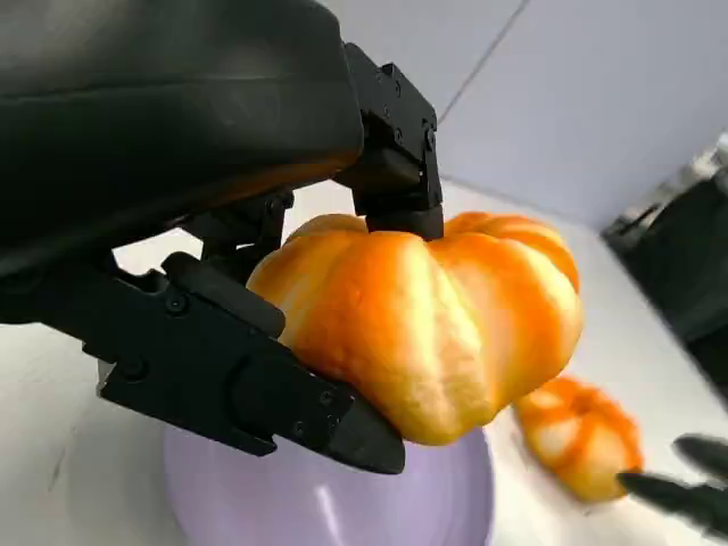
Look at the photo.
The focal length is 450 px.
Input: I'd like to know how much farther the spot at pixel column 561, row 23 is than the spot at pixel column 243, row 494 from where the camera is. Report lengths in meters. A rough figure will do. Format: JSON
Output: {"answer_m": 0.22}
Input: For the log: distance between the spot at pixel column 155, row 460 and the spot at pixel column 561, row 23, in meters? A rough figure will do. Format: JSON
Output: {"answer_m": 0.52}
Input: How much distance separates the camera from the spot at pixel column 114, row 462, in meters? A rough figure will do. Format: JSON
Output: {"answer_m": 0.21}
